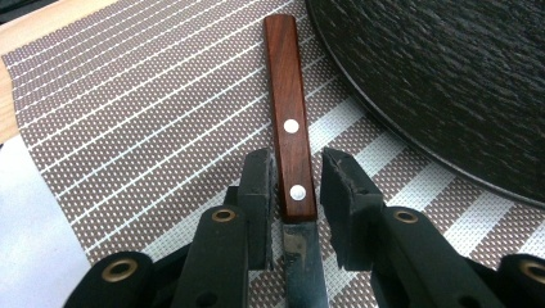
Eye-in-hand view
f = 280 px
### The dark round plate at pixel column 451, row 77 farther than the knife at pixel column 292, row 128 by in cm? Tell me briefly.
Roughly 2.6 cm.

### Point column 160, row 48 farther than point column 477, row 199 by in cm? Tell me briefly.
Roughly 2.2 cm.

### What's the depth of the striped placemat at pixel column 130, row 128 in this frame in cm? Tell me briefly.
Depth: 12.0 cm.

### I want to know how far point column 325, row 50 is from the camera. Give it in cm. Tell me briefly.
Roughly 11.1 cm from the viewpoint.

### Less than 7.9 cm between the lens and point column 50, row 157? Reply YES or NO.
NO

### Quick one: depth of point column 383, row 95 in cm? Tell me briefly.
10.7 cm.

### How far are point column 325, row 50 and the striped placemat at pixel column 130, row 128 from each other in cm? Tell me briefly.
Around 8.9 cm.

